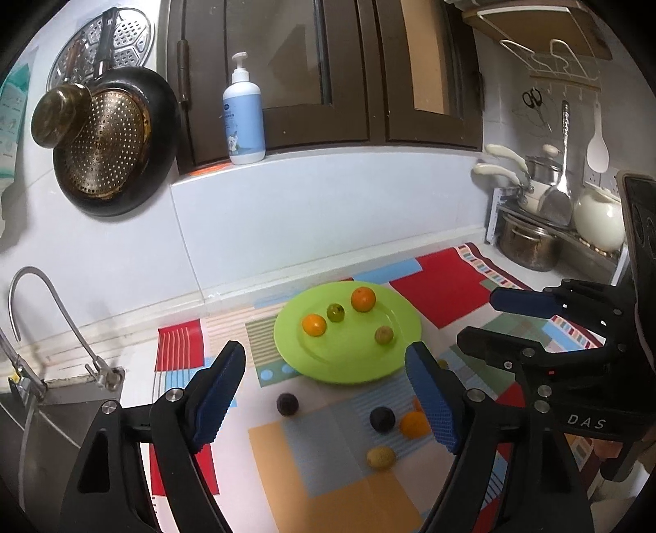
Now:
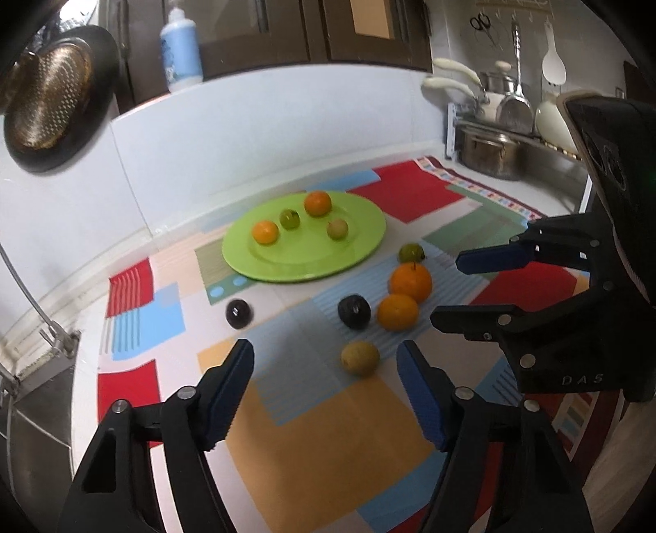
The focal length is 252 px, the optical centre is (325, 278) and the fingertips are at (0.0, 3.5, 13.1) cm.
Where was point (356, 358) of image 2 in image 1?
[379, 460]
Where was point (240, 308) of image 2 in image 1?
[290, 401]
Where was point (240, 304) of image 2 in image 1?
[290, 398]
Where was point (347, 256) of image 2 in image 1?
[384, 364]
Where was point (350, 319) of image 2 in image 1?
[378, 424]
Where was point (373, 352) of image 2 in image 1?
[391, 456]
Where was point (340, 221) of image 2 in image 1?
[383, 328]
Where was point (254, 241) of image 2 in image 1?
[303, 332]
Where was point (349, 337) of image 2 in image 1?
[375, 438]
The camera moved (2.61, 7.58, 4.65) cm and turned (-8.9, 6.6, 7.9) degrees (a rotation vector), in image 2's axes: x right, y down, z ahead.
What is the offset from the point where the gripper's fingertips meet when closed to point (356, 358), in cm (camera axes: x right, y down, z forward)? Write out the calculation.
In image 1: (379, 460)
Lens distortion: too large to triangulate
Depth: about 17.2 cm
Right of the camera: about 2.2 cm
Down from the camera: about 5.7 cm
Offset = (right, down, depth) - fingertips = (2.2, 5.7, 17.2) - (0.0, 3.5, 13.1) = (2.2, 2.2, 4.1) cm
Between the fingers? no
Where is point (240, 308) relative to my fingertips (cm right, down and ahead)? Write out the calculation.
In image 1: (290, 401)
Lens distortion: too large to triangulate
Depth: about 22.3 cm
Right of the camera: about -7.8 cm
Down from the camera: about 2.8 cm
Offset = (right, down, depth) - fingertips = (-7.8, 2.8, 22.3) - (0.0, 3.5, 13.1) = (-7.8, -0.7, 9.2) cm
Between the fingers? no
